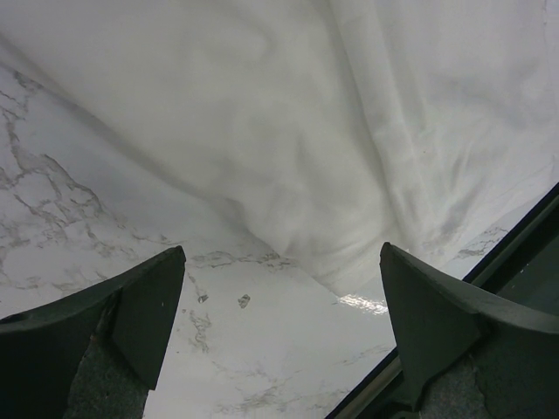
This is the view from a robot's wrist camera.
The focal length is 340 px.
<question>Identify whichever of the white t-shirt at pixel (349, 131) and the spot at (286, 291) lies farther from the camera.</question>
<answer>The spot at (286, 291)</answer>
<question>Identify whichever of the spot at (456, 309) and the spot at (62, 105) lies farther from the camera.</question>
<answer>The spot at (62, 105)</answer>
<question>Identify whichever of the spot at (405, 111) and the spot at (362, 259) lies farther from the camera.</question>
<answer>The spot at (362, 259)</answer>
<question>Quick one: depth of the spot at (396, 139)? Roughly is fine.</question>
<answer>15 centimeters</answer>
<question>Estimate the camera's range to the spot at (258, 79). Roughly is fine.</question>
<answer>14 centimeters</answer>
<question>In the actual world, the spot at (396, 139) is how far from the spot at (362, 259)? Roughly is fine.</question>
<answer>7 centimeters</answer>
